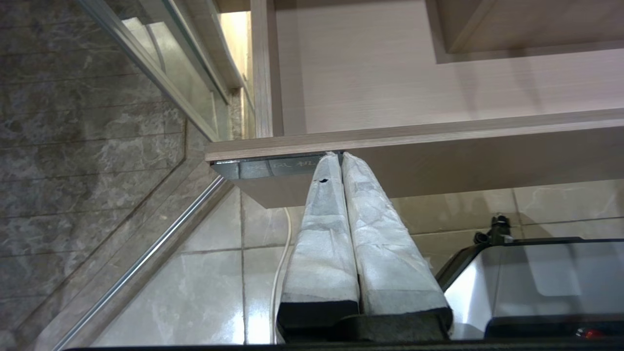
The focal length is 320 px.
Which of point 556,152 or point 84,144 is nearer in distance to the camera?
point 556,152

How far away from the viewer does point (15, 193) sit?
591 mm

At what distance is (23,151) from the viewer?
0.612 m

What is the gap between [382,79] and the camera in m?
0.419

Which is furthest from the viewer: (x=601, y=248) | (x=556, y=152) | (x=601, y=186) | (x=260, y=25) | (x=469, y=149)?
(x=601, y=186)

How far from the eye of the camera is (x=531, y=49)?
42.4 centimetres

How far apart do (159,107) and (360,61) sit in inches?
17.00

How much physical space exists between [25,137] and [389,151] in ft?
2.400

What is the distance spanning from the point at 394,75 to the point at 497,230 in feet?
0.800

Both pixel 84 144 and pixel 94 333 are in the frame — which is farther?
pixel 84 144

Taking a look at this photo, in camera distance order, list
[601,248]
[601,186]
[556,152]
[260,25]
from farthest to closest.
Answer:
[601,186]
[601,248]
[260,25]
[556,152]

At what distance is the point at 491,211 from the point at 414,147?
48.7 cm

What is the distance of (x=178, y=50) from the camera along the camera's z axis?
40.7 cm

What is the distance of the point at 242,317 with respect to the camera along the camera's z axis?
0.554 m

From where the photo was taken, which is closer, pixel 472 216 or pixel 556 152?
pixel 556 152

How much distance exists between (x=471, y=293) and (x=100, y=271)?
58.6cm

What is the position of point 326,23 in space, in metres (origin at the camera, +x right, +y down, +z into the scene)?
(0.029, -0.218, 0.439)

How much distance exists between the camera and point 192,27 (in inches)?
17.54

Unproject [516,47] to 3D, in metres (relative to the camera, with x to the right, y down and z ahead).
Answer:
(0.286, -0.178, 0.419)

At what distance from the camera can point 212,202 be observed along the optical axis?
23.30 inches

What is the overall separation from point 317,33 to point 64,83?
55.6cm

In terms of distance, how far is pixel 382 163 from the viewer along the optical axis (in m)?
0.233

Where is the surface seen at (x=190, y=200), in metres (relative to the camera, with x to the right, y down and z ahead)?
(-0.211, 0.039, 0.578)
